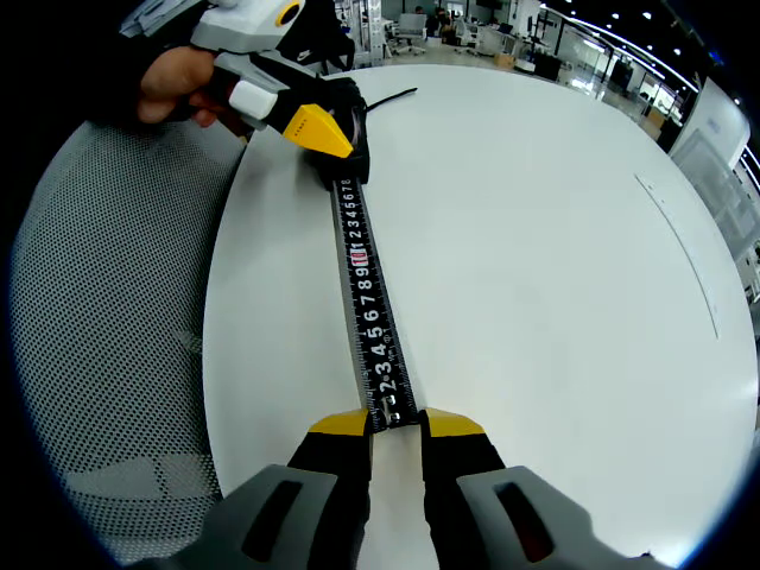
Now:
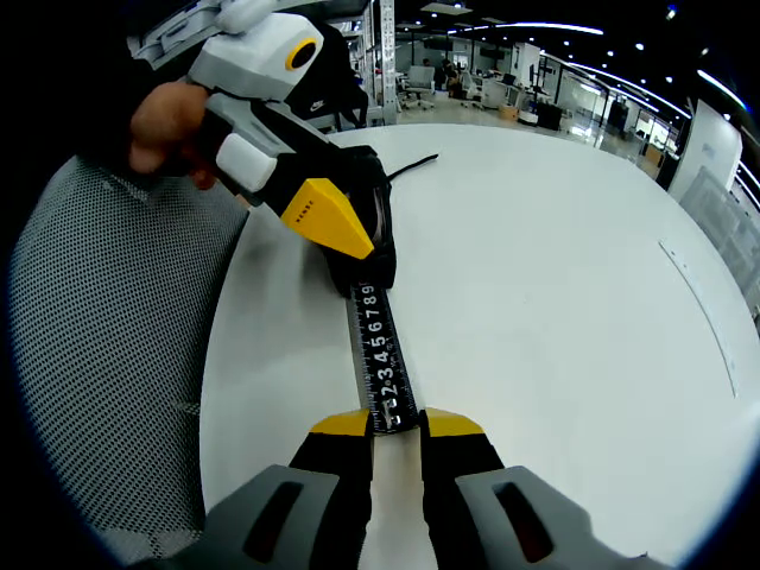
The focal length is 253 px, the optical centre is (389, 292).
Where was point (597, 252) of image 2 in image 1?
[569, 172]
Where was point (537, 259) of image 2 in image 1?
[505, 169]
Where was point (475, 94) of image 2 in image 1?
[469, 41]
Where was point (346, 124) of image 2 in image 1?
[333, 69]
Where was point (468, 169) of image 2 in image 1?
[447, 100]
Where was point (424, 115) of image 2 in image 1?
[415, 60]
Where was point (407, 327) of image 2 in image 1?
[384, 215]
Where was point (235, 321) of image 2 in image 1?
[237, 229]
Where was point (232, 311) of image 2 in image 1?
[234, 223]
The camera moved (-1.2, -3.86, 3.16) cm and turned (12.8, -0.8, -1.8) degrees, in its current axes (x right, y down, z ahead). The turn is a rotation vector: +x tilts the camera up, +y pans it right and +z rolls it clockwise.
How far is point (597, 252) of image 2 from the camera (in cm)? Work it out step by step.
Match in image 1: (569, 172)
Lens distortion: too large to triangulate
Depth ≈ 20.2 cm
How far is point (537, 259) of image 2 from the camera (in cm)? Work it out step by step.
Match in image 1: (505, 169)
Lens distortion: too large to triangulate
Depth ≈ 19.5 cm
